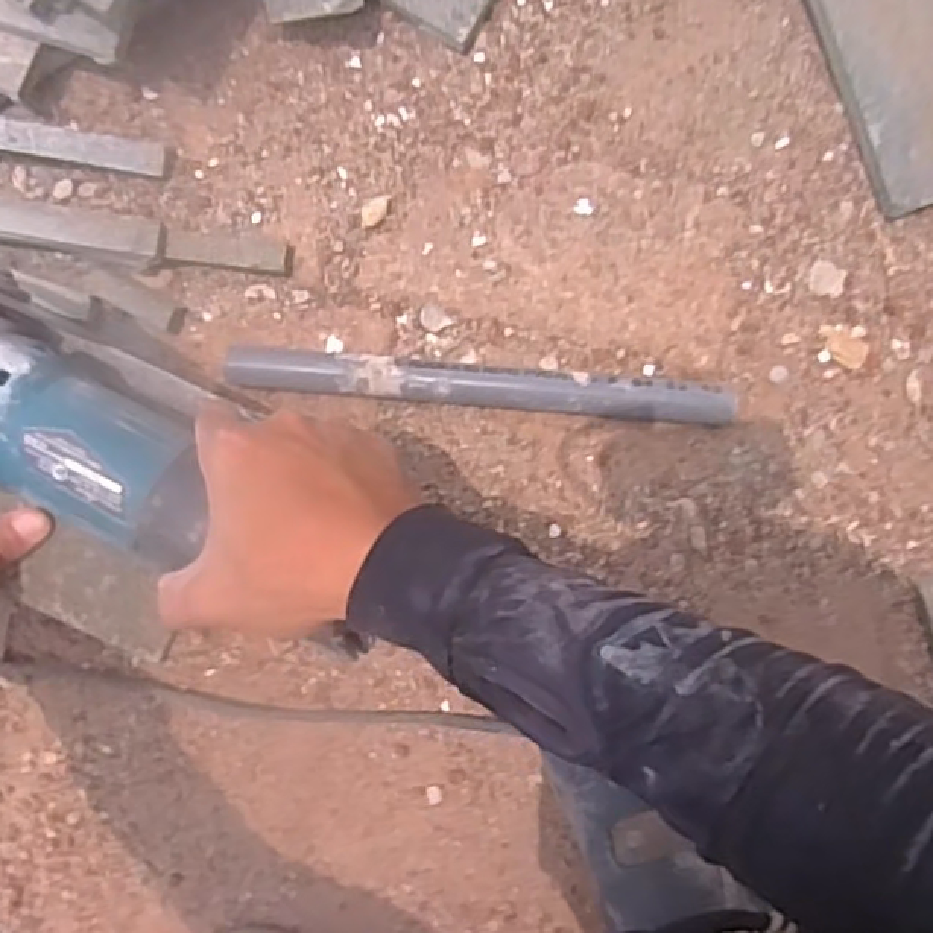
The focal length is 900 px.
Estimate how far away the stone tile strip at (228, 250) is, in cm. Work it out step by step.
Edges: (164, 243), (292, 257)
Real size ≈ 7.0 cm
Apparent size = √((292 − 164)² + (257 − 243)²) = 129 px
Distance from the camera = focal length × real size / apparent size = 900 × 7.0 / 129 = 48.8 cm
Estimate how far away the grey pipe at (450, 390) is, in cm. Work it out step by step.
Edges: (223, 364), (738, 407)
Real size ≈ 27.7 cm
Apparent size = √((738 − 223)² + (407 − 364)²) = 517 px
Distance from the camera = focal length × real size / apparent size = 900 × 27.7 / 517 = 48.2 cm
